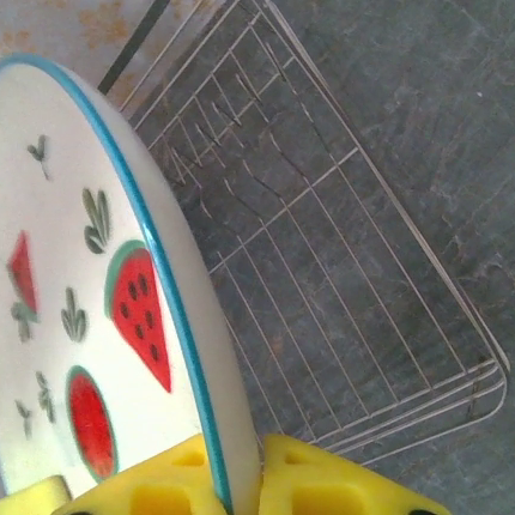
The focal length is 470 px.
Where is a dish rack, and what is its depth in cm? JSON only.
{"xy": [369, 358], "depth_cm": 41.3}
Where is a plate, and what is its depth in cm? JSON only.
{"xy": [64, 326], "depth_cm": 16.2}
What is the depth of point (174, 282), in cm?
7.0
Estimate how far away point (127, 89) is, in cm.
54.6
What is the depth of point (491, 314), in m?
0.35
